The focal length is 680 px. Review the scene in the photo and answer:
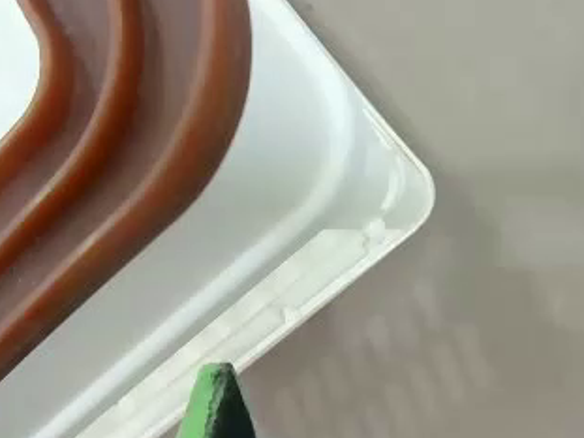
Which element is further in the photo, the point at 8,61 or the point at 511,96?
the point at 8,61

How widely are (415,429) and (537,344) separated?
5.5cm

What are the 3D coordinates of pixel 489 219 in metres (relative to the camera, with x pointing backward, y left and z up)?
(-0.238, -0.071, -0.001)

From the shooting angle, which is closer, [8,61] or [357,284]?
[357,284]

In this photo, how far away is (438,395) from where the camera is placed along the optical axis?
241mm

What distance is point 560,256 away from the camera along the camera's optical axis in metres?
0.231

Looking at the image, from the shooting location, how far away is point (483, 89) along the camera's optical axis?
0.786ft

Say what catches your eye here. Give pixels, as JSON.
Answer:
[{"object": "Shopping basket", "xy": [329, 188]}]

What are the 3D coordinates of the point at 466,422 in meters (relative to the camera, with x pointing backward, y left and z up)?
(-0.238, -0.062, -0.076)

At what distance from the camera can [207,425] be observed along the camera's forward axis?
0.388 feet

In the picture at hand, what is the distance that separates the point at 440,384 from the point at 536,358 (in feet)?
0.119

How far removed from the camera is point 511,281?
23.5cm

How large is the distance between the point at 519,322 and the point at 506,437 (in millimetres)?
43

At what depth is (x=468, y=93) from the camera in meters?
0.241

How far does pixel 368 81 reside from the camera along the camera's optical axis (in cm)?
25.1

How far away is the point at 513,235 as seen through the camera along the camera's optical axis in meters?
0.235

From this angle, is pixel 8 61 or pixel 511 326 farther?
pixel 8 61

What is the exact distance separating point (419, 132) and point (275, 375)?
10.7 cm
